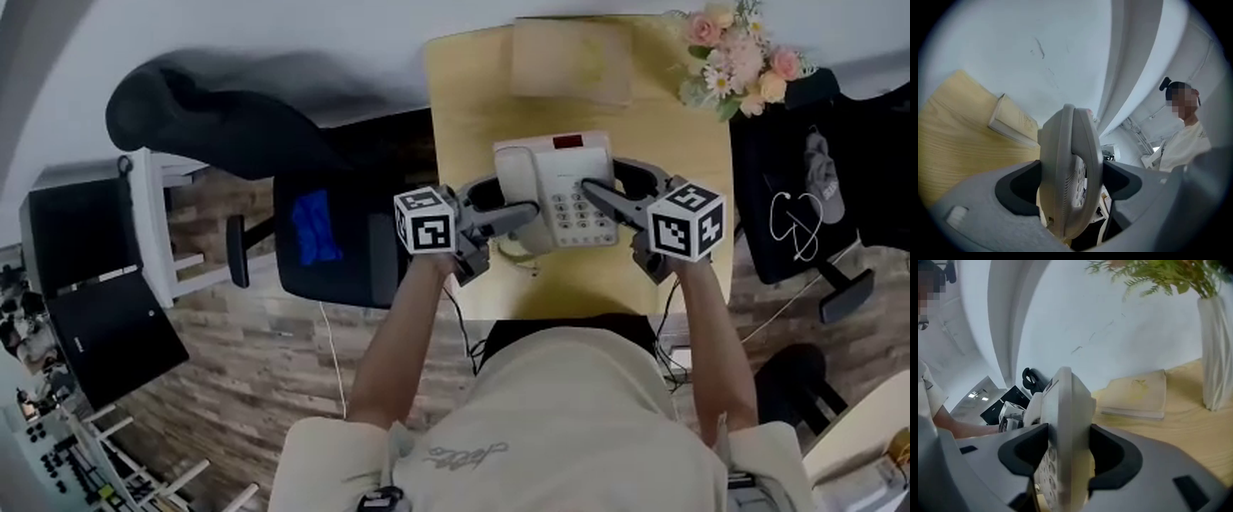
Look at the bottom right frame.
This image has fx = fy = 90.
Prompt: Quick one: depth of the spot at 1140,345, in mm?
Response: 237

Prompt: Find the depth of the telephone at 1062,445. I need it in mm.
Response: 72

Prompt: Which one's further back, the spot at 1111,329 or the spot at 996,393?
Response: spot at 996,393

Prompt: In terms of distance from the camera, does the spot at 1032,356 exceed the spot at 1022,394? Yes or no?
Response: No

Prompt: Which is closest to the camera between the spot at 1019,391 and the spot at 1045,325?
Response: spot at 1045,325

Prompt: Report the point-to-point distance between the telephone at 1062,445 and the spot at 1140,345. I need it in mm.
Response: 342

